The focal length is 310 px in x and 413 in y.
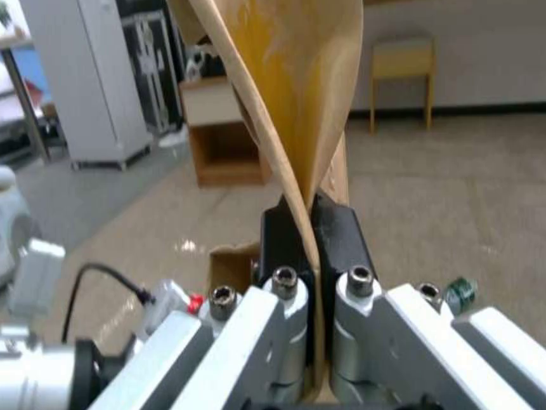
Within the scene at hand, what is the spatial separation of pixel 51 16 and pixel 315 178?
8.100ft

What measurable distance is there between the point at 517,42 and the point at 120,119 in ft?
8.219

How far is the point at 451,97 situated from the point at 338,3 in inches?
86.11

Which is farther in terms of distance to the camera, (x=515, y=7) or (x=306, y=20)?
(x=515, y=7)

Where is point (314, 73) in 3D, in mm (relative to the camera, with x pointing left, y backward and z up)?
(-18, -129, 41)

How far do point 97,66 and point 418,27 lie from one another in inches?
80.48

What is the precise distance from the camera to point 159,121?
258.8 centimetres

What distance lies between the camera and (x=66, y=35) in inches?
77.11

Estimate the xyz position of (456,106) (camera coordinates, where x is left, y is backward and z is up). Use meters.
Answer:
(-1.170, -1.957, 0.470)

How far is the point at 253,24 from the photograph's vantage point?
0.422 feet

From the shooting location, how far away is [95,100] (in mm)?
2067

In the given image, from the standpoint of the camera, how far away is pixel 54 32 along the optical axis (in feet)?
6.482

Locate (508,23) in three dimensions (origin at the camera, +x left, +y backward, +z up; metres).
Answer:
(-1.334, -1.733, 0.774)

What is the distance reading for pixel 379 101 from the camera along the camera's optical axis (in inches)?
83.37

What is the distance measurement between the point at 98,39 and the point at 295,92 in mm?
2298

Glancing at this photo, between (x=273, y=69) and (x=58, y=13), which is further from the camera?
(x=58, y=13)

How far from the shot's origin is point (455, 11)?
5.955 ft

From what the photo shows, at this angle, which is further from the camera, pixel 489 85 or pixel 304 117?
pixel 489 85

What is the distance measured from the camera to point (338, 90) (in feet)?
0.405

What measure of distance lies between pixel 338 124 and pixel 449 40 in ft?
7.098

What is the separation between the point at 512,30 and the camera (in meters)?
1.737
